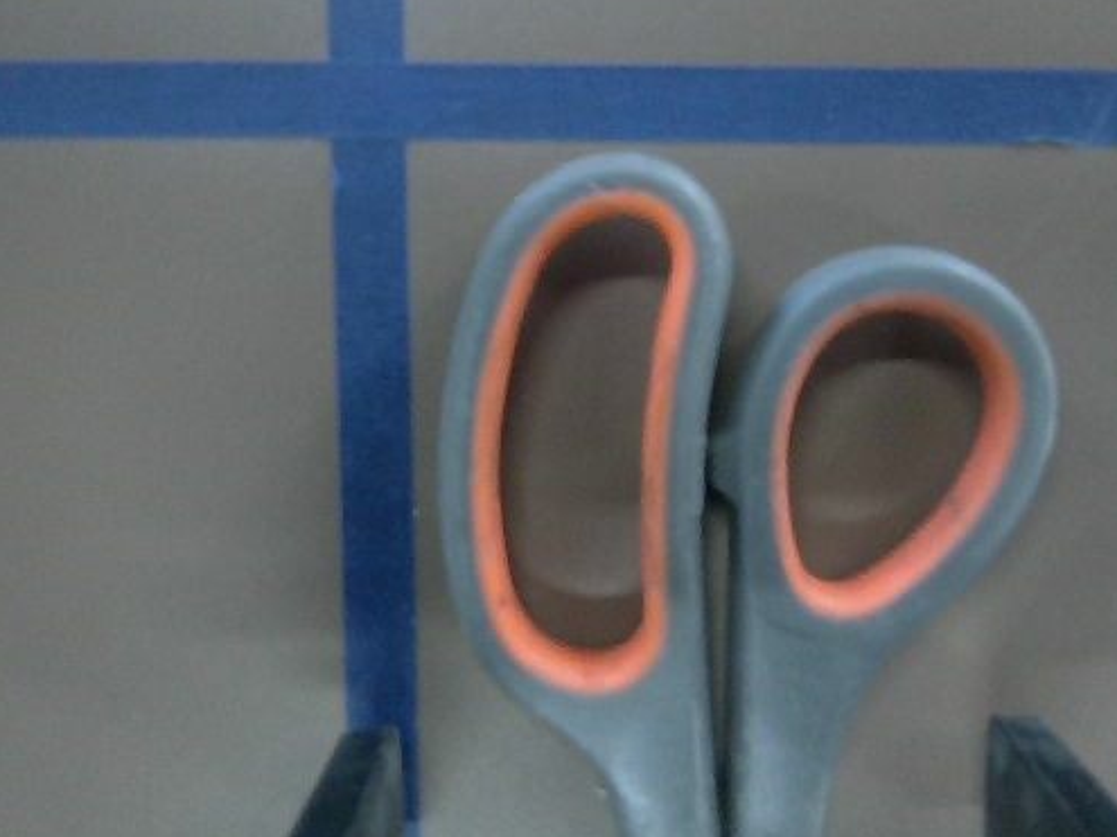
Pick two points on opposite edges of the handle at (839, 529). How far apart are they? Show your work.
Physical size ≈ 7.0 cm
Endpoints: (730, 748), (971, 268)
Size in the image = √((971 - 730)² + (748 - 268)²) = 537 px
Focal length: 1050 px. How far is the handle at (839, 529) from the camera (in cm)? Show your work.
Distance = focal length × physical size / size in the image = 1050 × 7.0 / 537 = 13.7 cm
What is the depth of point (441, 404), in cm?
14.4
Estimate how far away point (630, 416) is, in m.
0.144
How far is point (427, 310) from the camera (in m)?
0.142
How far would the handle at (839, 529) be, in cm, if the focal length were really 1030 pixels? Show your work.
Distance = focal length × physical size / size in the image = 1030 × 7.0 / 537 = 13.4 cm
